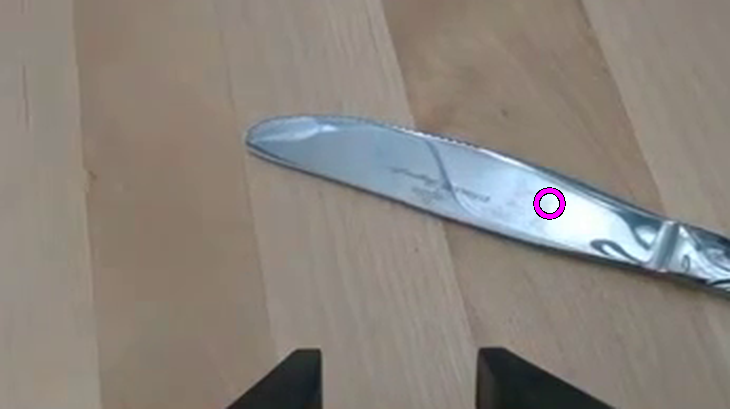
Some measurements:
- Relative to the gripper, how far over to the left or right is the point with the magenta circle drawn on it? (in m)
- 0.037 meters right
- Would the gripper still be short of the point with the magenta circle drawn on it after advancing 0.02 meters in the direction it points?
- yes
